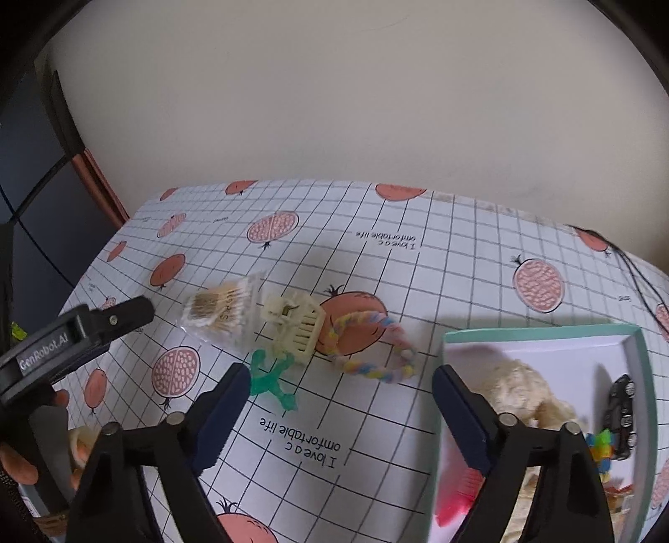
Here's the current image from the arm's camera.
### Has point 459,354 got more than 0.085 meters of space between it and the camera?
yep

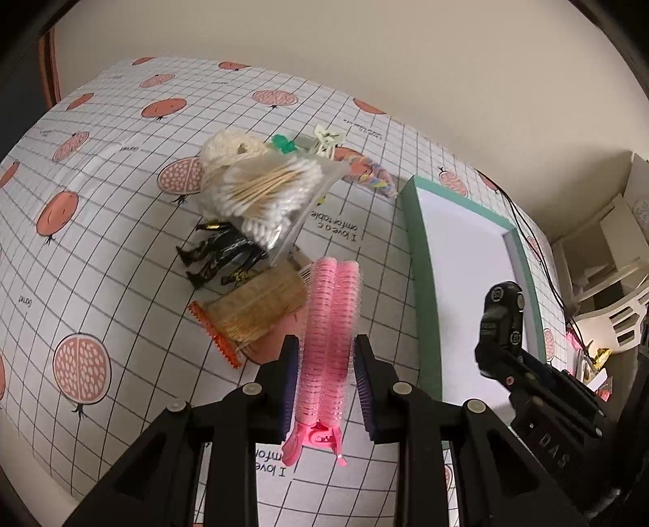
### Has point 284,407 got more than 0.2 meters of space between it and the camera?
nope

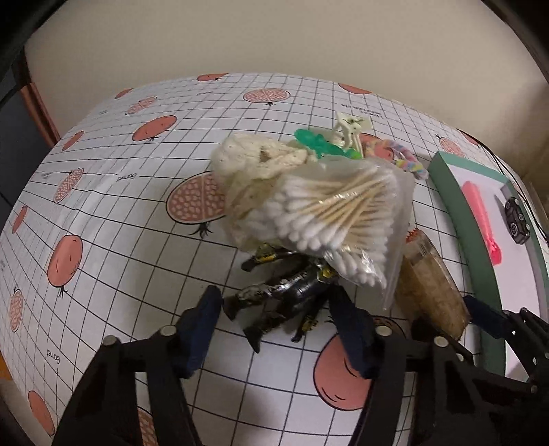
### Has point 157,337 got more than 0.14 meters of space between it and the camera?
nope

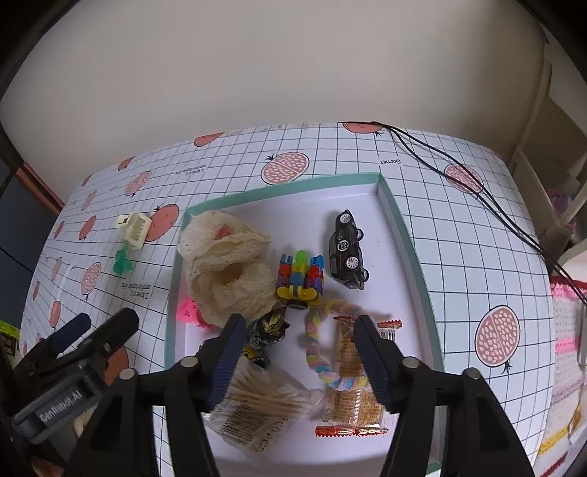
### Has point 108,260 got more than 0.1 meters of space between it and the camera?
yep

